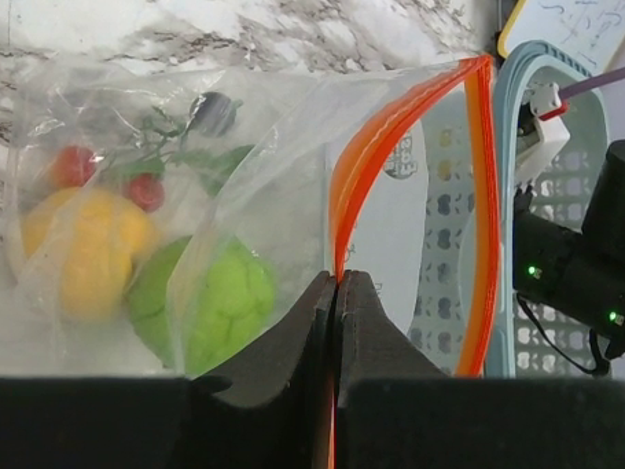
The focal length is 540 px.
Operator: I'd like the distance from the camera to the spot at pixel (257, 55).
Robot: About 388 mm
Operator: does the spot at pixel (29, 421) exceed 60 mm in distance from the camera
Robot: No
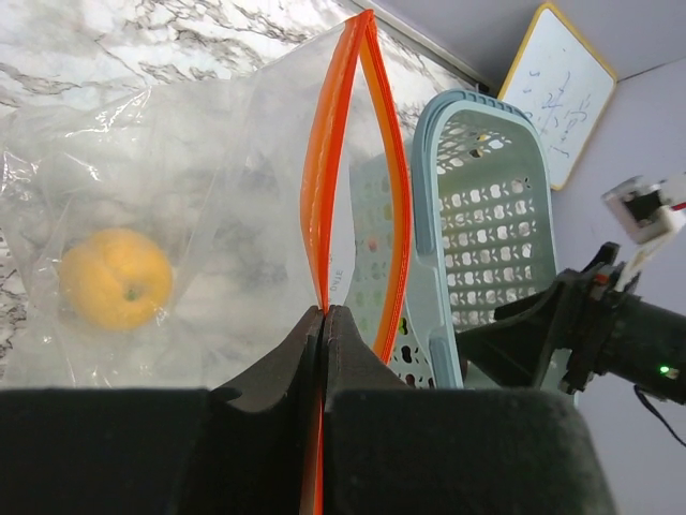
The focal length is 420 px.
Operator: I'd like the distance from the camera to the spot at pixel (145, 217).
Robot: About 320 mm
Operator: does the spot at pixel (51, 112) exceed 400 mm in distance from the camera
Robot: No
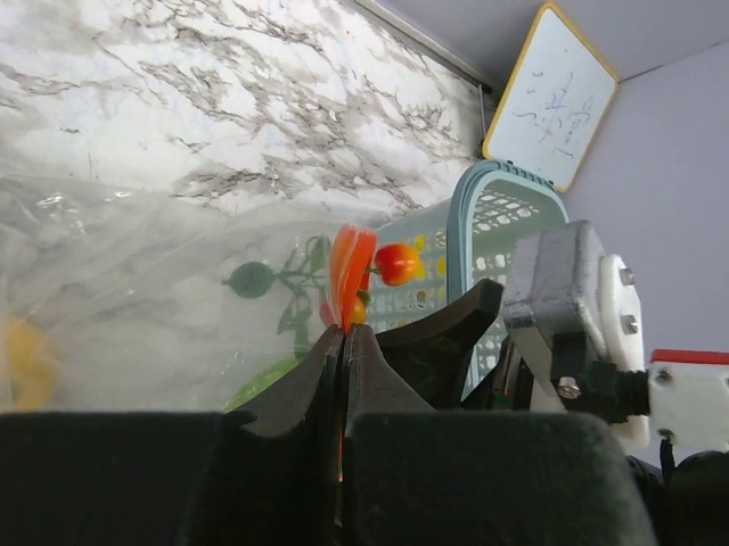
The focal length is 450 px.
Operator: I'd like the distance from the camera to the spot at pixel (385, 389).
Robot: About 89 mm
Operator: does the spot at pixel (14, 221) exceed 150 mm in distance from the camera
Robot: Yes
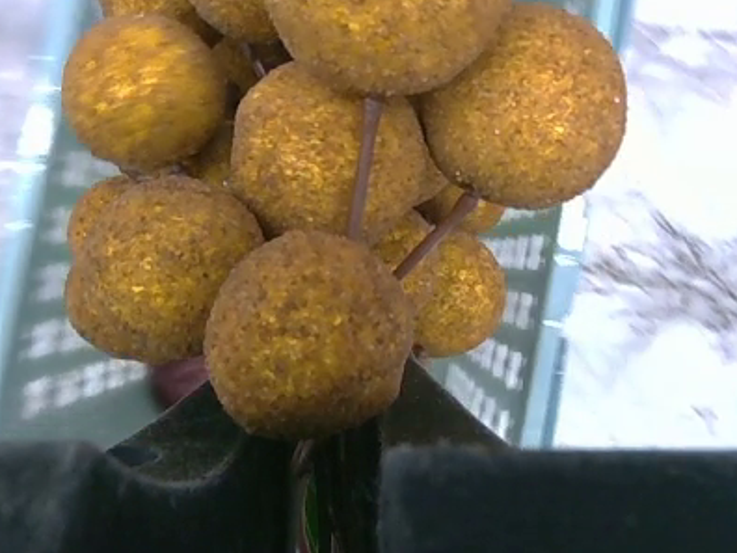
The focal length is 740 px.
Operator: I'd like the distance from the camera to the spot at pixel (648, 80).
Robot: About 414 mm
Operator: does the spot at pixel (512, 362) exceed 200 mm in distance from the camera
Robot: Yes
